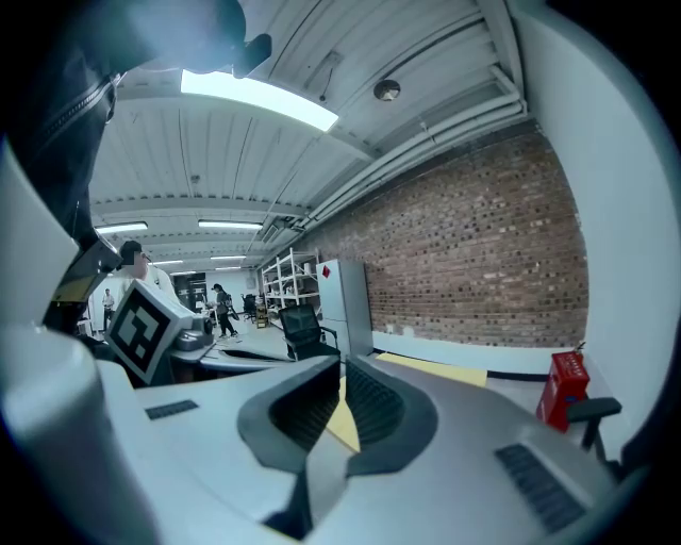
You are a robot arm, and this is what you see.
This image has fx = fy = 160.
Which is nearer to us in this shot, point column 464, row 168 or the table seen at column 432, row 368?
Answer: table seen at column 432, row 368
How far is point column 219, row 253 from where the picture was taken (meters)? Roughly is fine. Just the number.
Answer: 4.2
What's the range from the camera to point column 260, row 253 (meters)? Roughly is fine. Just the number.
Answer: 4.5
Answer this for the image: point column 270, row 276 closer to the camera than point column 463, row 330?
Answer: Nope
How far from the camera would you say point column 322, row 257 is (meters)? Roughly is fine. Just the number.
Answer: 3.4
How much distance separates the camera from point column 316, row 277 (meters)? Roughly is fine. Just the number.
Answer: 3.3
